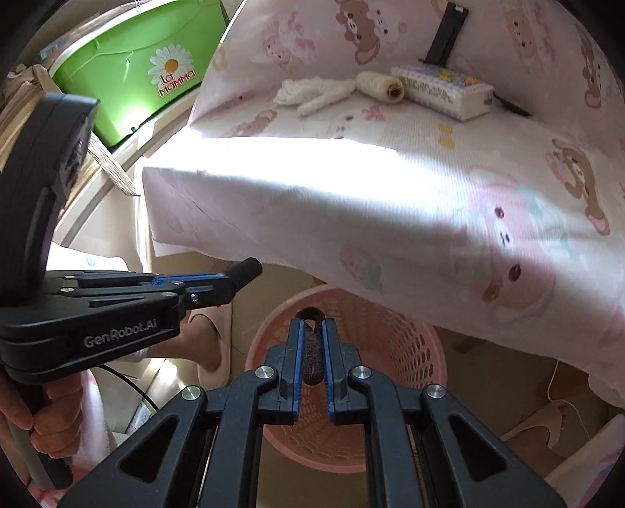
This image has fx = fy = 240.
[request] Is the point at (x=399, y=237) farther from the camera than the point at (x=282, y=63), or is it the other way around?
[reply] The point at (x=282, y=63).
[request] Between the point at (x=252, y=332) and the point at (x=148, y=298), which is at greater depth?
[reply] The point at (x=252, y=332).
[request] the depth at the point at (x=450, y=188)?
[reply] 93 mm.
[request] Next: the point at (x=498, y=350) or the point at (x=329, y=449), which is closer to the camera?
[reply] The point at (x=329, y=449).
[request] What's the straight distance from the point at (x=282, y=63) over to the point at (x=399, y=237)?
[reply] 264 mm.
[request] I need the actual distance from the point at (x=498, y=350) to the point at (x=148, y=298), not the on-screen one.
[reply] 581 mm.
